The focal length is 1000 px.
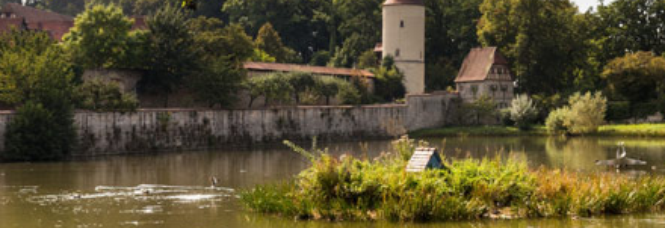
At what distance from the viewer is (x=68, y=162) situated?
39.4 m

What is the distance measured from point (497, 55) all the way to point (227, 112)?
2471cm

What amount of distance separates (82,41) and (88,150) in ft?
33.9

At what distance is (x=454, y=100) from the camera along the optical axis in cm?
7052

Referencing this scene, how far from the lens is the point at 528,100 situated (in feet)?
210

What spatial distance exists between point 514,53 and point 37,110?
39004 millimetres

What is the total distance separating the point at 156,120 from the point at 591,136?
24.9 meters

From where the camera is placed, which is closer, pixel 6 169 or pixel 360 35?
pixel 6 169

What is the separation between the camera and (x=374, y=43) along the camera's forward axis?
78.9 meters

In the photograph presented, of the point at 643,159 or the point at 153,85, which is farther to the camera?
the point at 153,85

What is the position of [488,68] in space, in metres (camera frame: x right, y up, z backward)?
(10.82, 3.13, -68.84)

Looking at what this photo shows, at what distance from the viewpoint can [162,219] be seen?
1985 centimetres

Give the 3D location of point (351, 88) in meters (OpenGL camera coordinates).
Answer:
(1.21, 1.64, -63.79)

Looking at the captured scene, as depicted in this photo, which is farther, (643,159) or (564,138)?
(564,138)

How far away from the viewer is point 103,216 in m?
20.7

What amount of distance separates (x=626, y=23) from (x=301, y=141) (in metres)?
33.5

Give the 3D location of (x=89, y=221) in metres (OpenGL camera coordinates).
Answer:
(-4.73, -2.09, -19.91)

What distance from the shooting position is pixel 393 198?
58.8 feet

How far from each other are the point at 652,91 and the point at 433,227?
5534 cm

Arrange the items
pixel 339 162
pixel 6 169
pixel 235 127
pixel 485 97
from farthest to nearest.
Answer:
pixel 485 97
pixel 235 127
pixel 6 169
pixel 339 162

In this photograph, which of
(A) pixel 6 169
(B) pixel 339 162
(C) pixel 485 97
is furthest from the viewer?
(C) pixel 485 97

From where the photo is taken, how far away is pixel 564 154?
39215 mm

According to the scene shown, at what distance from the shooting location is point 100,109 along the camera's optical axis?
46.1m
